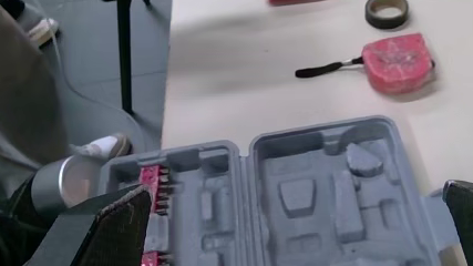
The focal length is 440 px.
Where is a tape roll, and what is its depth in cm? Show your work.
Location: (381, 17)
Edge pixels: (364, 11), (408, 11)
Apparent span = 408 - 364 = 44 px
Real span ≈ 4.3 cm
Distance = focal length × real span / apparent span = 440 × 4.3 / 44 = 43.0 cm
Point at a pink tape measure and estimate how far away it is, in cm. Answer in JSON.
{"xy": [398, 62], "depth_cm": 38.5}
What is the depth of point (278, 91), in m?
0.41
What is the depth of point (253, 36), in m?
0.45
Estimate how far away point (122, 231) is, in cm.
8.2
